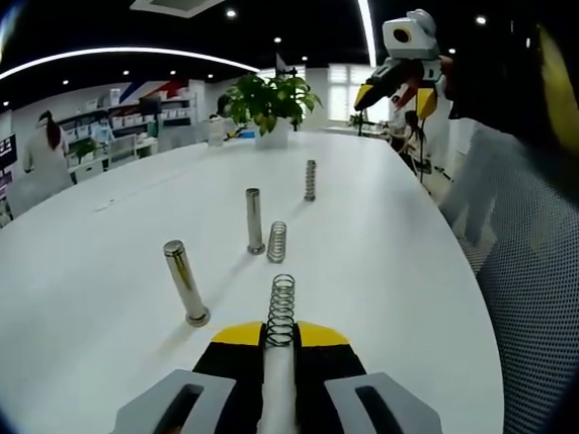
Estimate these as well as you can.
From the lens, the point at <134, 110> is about 12 feet away.
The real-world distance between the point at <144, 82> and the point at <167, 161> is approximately 20 feet.
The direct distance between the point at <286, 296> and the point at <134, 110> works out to 20 feet.
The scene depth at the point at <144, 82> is 13 feet.
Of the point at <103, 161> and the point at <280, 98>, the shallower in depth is the point at <280, 98>.
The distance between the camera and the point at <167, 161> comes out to 2 feet.
